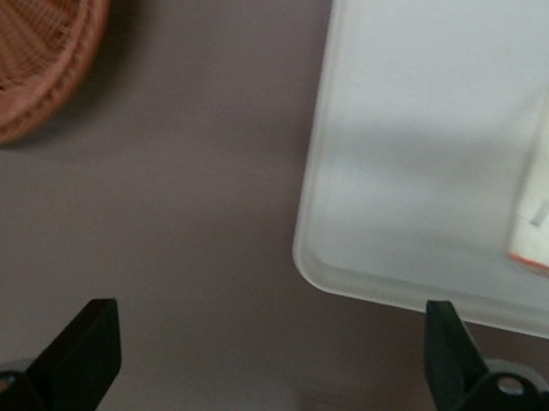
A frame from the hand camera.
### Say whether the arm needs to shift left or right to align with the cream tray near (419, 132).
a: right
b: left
a

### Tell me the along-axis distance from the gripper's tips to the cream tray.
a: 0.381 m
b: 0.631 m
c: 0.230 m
c

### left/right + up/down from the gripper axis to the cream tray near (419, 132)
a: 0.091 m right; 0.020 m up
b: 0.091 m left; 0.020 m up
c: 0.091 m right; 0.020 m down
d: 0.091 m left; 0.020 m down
a

